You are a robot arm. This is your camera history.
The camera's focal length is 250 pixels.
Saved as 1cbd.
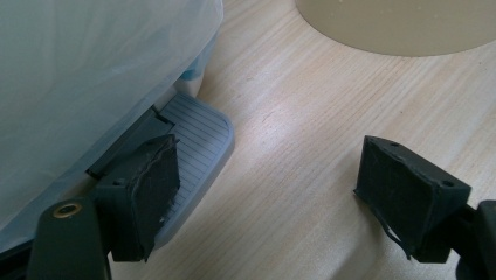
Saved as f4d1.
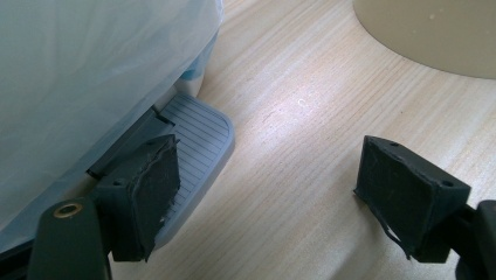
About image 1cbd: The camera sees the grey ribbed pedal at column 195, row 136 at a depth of 124 millimeters.
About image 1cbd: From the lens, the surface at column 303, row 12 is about 175 millimeters away.
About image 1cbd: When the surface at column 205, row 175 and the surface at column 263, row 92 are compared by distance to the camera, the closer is the surface at column 205, row 175.
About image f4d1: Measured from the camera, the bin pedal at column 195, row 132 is 125 millimeters away.
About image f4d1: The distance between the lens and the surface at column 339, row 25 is 164 millimeters.
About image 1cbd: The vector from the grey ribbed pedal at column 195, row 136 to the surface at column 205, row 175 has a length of 21 millimeters.
